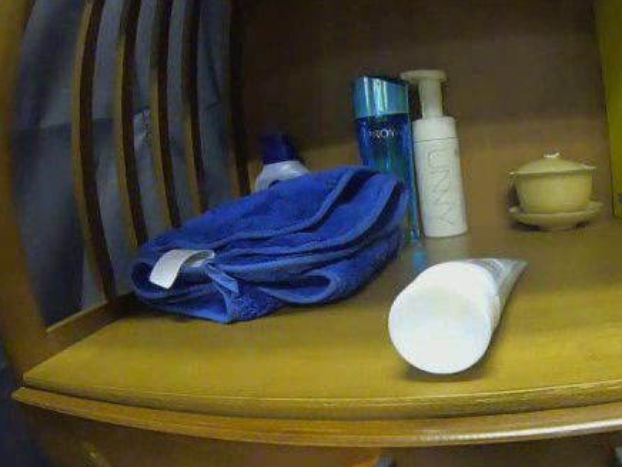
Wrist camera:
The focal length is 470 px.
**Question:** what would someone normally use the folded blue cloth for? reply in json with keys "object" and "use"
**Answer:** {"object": "blue cloth", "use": "drying or wiping things"}

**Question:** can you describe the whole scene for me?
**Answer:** it's a wooden shelf with a curved front edge and slats on the left side. a crumpled blue cloth sits on the left, with a few bottles behind it and a white tube lying near the front. a small lidded cup on a saucer is over on the right.

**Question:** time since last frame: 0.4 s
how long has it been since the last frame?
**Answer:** 0.4 s

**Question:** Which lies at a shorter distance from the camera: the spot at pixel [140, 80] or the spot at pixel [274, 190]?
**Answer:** The spot at pixel [274, 190].

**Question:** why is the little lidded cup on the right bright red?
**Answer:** it isn't red, it looks pale yellow

